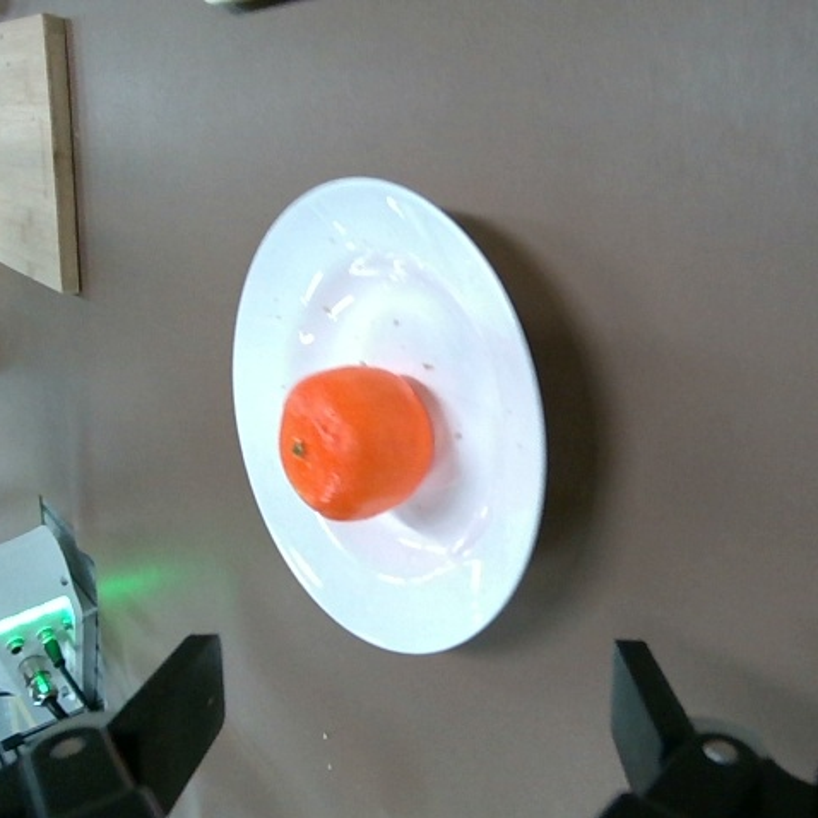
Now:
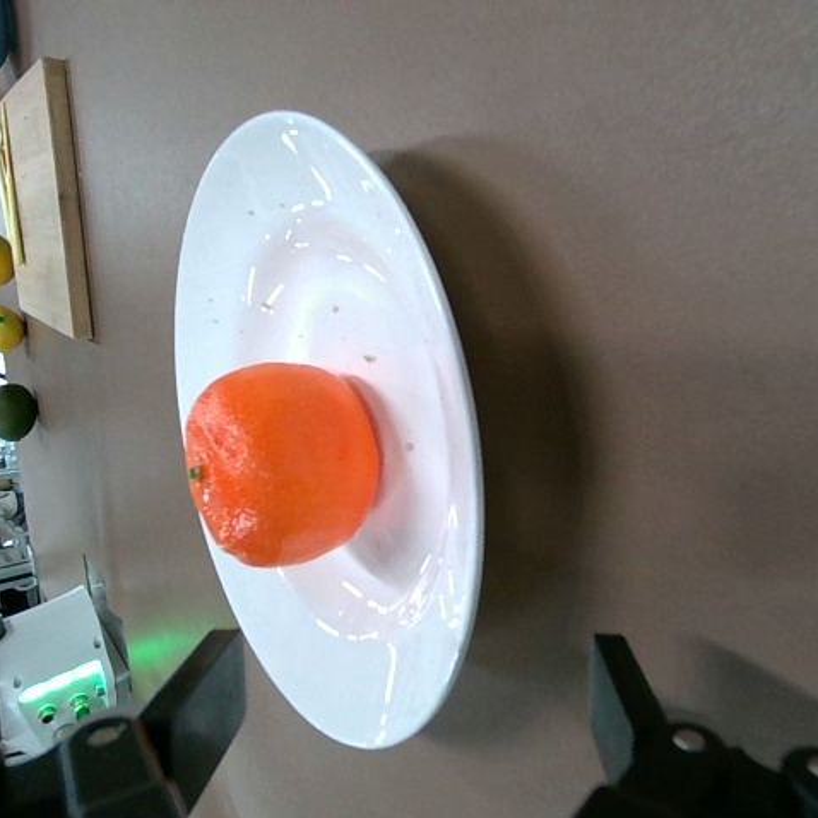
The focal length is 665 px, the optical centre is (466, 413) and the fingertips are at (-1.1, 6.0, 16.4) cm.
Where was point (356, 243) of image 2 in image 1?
[425, 277]
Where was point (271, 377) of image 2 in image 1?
[363, 379]
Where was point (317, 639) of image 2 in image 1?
[361, 575]
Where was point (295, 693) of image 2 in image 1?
[340, 614]
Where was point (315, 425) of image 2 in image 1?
[395, 417]
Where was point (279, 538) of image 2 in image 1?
[361, 501]
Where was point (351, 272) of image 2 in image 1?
[416, 297]
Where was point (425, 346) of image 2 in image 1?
[486, 365]
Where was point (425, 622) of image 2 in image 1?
[471, 565]
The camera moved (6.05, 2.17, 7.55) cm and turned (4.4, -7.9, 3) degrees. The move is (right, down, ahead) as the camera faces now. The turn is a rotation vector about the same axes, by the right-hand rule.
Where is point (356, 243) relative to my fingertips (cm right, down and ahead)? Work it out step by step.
Match in image 1: (425, 277)
Lens distortion: small
Corrected for the turn = (425, 277) rotated by (-4.4, 7.9, -3) degrees = (511, 329)
Shift in x = 511 - 356 = 155 px
Pixels from centre = 511 - 466 = 45 px
Depth = (focal length * move right - pixels from centre * move ahead) / shift = (665 * 6.05 - 45 * 7.55) / 155 = (4023.25 - 339.75) / 155 = 3683.5 / 155 = 23.8 cm
Right of the camera = (x - centre x) * depth / focal length = (356 - 466) * 23.8 / 665 = -3.9 cm
Down from the camera = (y - centre y) * depth / focal length = (243 - 413) * 23.8 / 665 = -6.1 cm
Offset = (right, down, depth) - fingertips = (-3.9, -6.1, 23.8) - (-1.1, 6.0, 16.4) = (-2.8, -12.1, 7.4) cm
Would closing now pinch that exact spot? no
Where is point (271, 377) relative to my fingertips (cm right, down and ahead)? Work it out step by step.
Match in image 1: (363, 379)
Lens distortion: small
Corrected for the turn = (363, 379) rotated by (-4.4, 7.9, -3) degrees = (455, 433)
Shift in x = 455 - 271 = 184 px
Pixels from centre = 455 - 466 = -11 px
Depth = (focal length * move right - pixels from centre * move ahead) / shift = (665 * 6.05 - (-11) * 7.55) / 184 = (4023.25 - (-83.05)) / 184 = 4106.3 / 184 = 22.3 cm
Right of the camera = (x - centre x) * depth / focal length = (271 - 466) * 22.3 / 665 = -6.5 cm
Down from the camera = (y - centre y) * depth / focal length = (377 - 413) * 22.3 / 665 = -1.2 cm
Offset = (right, down, depth) - fingertips = (-6.5, -1.2, 22.3) - (-1.1, 6.0, 16.4) = (-5.4, -7.2, 5.9) cm
Would closing now pinch that exact spot? no
